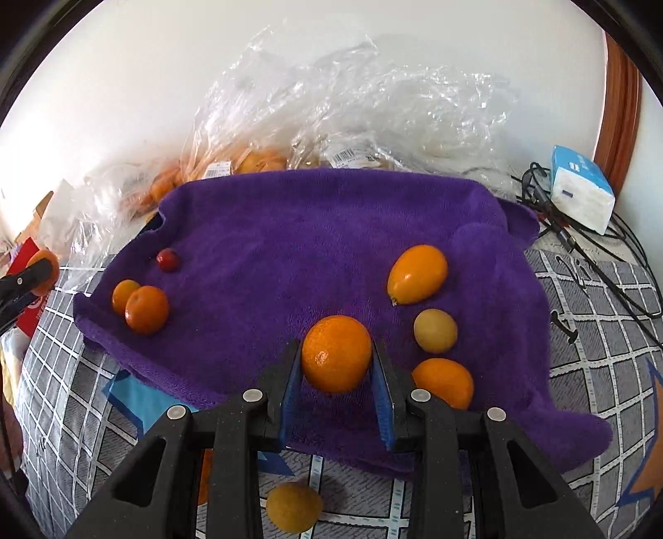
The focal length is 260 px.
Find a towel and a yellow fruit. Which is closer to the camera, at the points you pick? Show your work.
Towel: at (277, 251), depth ≈ 20.2 cm
Yellow fruit: at (417, 274), depth ≈ 14.3 cm
Comparison: 14.3 < 20.2
Closer: yellow fruit
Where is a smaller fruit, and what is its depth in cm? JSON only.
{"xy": [125, 287], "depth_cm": 16.4}
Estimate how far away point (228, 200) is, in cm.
24.8
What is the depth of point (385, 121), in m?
0.25
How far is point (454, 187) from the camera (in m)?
0.19
